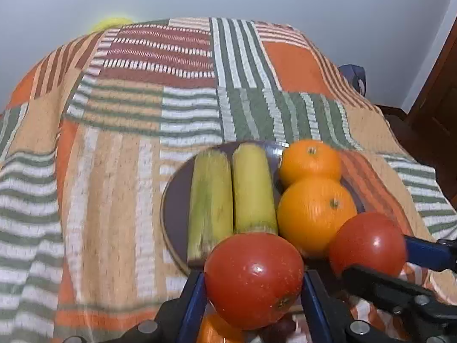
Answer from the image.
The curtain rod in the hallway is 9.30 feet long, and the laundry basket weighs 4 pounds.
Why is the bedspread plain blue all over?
It isn't plain blue; it's a patchwork of stripes in colours like orange, green, tan and white.

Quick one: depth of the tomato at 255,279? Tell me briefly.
9.9 centimetres from the camera.

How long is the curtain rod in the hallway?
9.30 feet

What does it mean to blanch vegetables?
Boil them briefly, then cool them in ice water

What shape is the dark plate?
The dark plate is round.

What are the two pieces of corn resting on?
A dark plate

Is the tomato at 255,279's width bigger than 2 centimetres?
Yes

